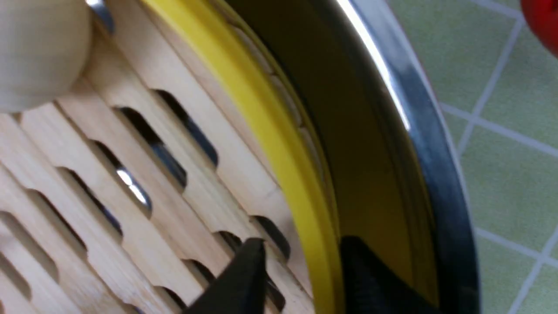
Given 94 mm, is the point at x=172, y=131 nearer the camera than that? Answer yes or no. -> No
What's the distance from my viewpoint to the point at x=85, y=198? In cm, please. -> 15 cm
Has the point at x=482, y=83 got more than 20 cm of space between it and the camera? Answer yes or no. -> No
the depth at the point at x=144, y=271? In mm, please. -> 146 mm
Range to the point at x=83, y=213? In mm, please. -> 147 mm
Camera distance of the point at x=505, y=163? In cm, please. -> 14 cm
